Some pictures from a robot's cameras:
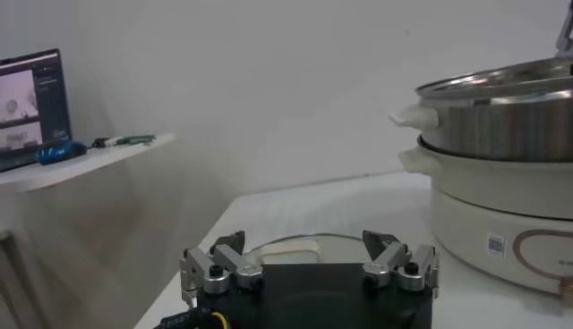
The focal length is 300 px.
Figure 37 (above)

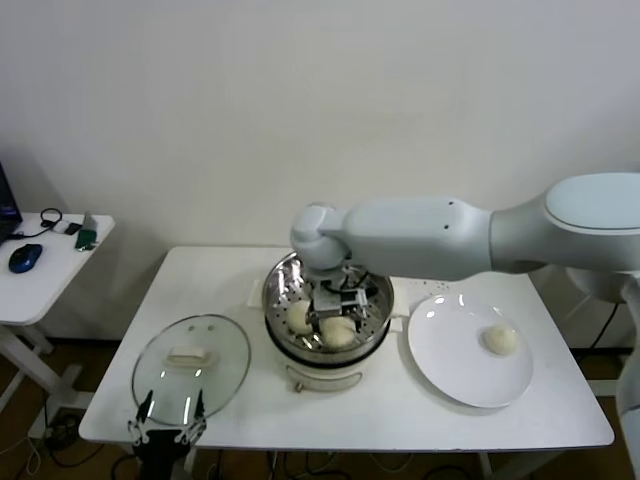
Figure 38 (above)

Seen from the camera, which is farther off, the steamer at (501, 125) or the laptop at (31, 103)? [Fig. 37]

The laptop is further away.

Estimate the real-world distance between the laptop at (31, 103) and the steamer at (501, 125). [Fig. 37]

I get 37.7 inches.

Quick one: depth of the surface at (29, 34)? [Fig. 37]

Roughly 30.7 inches from the viewpoint.

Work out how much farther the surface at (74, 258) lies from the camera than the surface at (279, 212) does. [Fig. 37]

It's 12.1 inches deeper.

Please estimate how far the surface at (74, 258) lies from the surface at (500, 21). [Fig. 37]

They're about 53.5 inches apart.

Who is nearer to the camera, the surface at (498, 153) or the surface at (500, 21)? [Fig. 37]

The surface at (498, 153) sits closer.

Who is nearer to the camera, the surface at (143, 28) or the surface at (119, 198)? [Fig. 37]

The surface at (143, 28).

